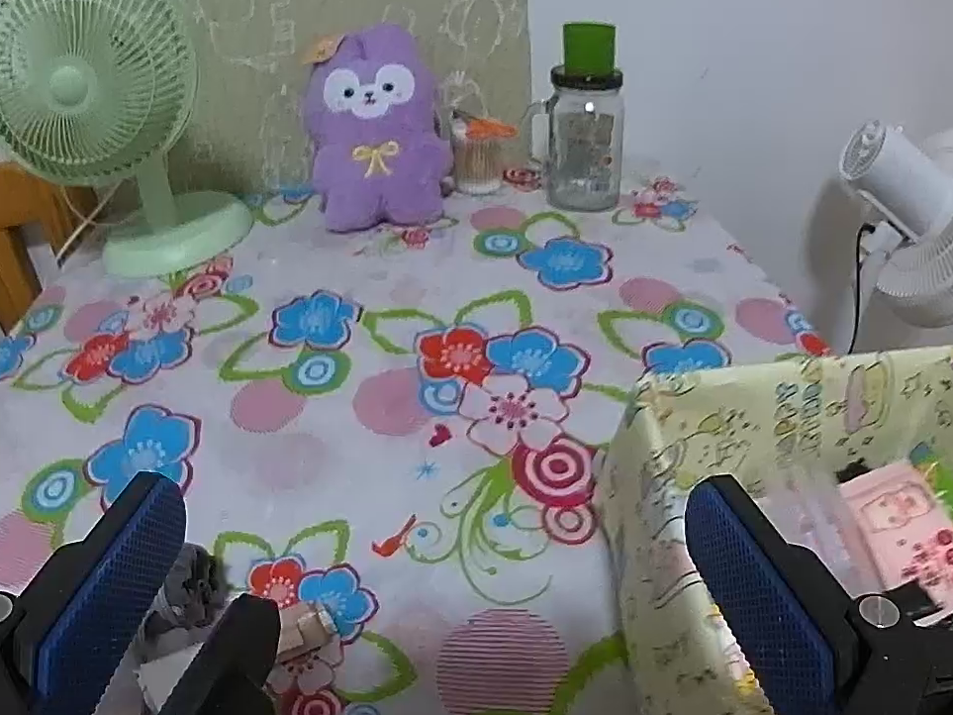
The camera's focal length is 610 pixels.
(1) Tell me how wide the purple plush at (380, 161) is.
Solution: I'd say 12.8 centimeters.
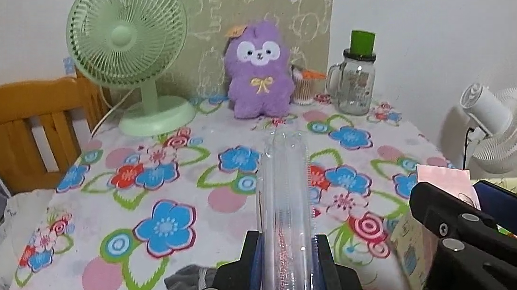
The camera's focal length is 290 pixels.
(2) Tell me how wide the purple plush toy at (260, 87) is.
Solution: I'd say 13.0 centimeters.
